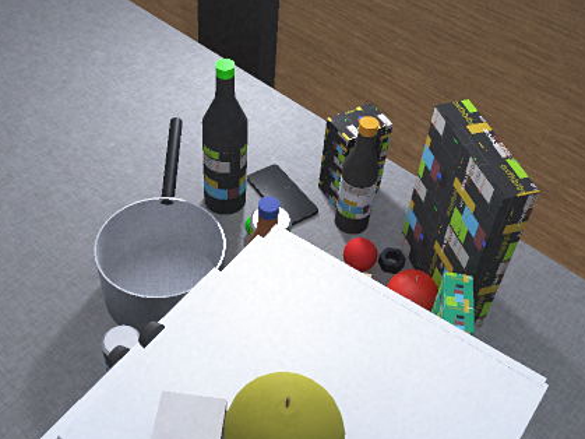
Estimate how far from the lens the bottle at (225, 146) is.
4.0 feet.
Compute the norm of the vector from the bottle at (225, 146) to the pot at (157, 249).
0.7 feet.
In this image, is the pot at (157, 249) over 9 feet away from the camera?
No.
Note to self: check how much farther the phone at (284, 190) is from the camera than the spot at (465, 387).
2.5 feet.
